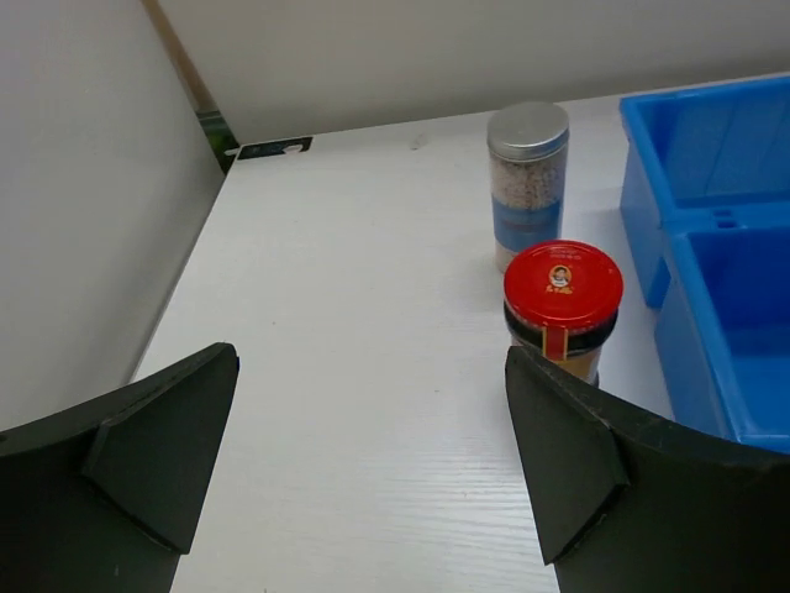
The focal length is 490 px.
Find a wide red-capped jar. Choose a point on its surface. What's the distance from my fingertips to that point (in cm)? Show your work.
Where the fingertips would meet: at (368, 355), depth: about 14.9 cm
Wide red-capped jar: at (563, 284), depth: about 27.4 cm
Forward = object depth - fingertip depth = 27.4 - 14.9 = 12.5 cm
Right of the fingertips: about 10.6 cm
Down from the fingertips: about -2.6 cm
Straight-line distance = sqrt(forward^2 + right^2 + down^2) = sqrt(12.5^2 + 10.6^2 + (-2.6)^2) = 16.6 cm
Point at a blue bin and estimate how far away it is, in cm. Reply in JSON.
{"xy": [709, 155], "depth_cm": 42.4}
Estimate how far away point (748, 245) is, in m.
0.307
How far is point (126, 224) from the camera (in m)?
0.544
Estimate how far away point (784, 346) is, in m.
0.357
